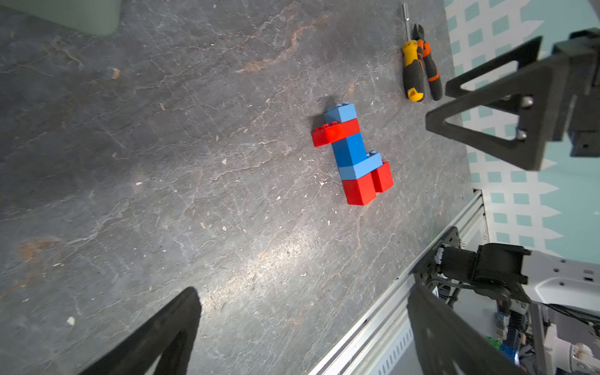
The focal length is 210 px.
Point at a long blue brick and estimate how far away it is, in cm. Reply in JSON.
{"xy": [353, 172], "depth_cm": 29.9}
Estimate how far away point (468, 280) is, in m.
0.41
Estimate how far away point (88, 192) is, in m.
0.17
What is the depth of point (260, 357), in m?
0.24
